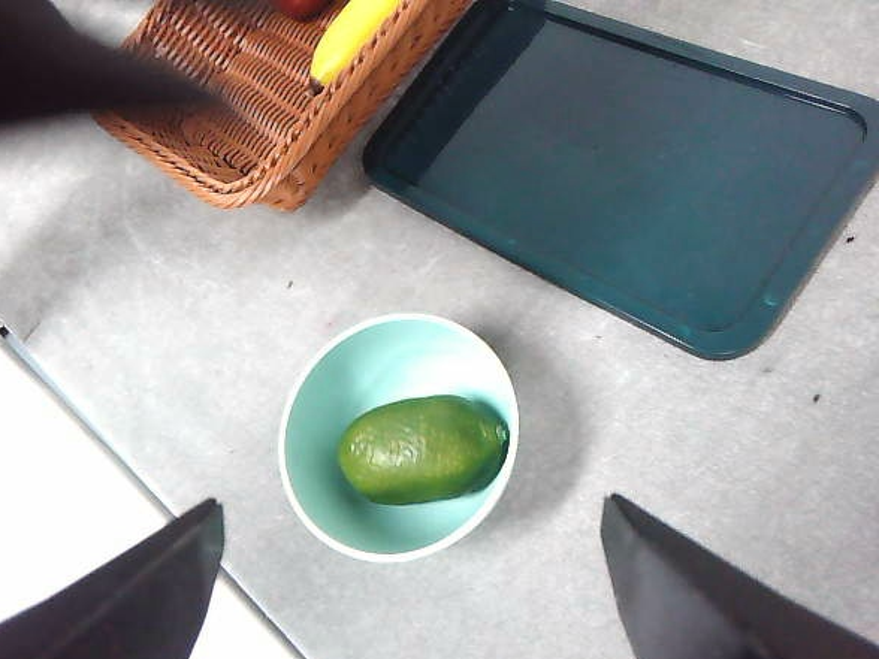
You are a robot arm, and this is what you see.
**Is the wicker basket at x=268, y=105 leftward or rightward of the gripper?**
left

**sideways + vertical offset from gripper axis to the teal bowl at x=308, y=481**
left: 0.052 metres; down: 0.105 metres

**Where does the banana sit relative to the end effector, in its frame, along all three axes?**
left: 0.037 metres; up: 0.109 metres; forward: 0.360 metres

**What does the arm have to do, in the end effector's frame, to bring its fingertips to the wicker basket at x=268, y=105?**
left: 0.104 metres; up: 0.065 metres; forward: 0.416 metres

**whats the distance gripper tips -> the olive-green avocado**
0.191 metres

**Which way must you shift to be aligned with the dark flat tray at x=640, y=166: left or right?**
right

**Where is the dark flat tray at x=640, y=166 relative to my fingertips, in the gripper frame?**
right: 0.127 metres; up: 0.034 metres; forward: 0.288 metres

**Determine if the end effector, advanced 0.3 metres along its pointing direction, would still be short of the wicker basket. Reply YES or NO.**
YES

